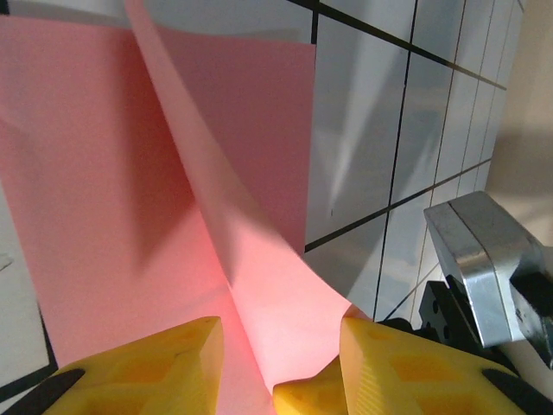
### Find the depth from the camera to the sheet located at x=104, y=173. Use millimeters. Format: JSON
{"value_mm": 82}

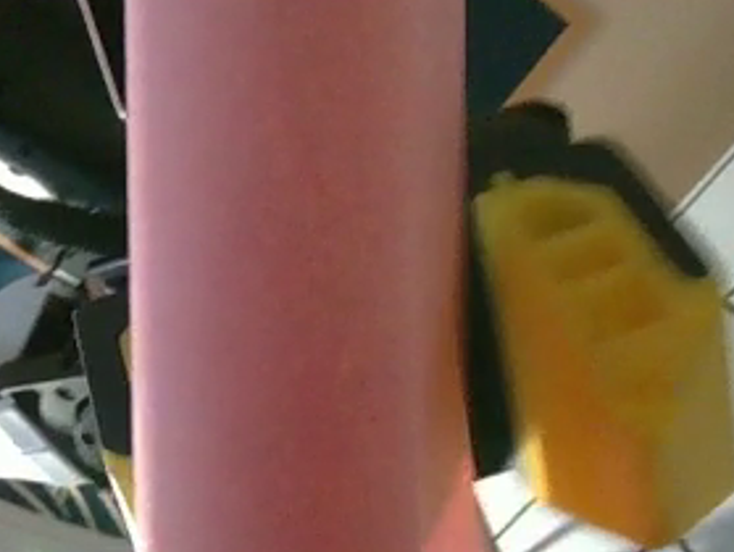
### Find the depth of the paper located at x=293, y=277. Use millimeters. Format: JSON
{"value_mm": 51}

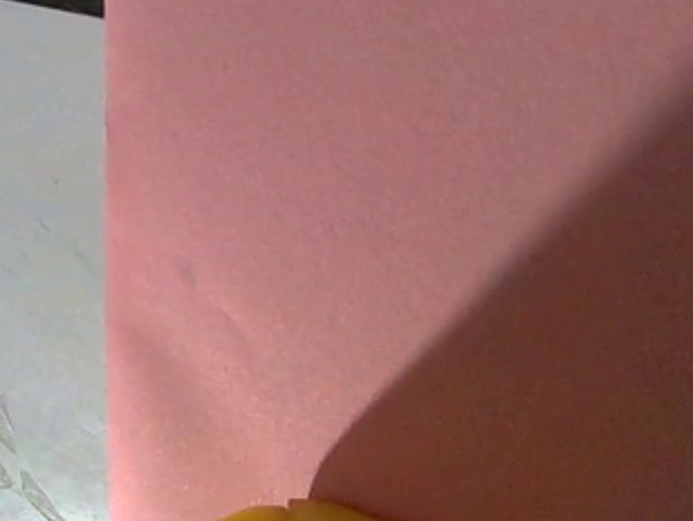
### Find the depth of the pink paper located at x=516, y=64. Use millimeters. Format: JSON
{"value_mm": 66}

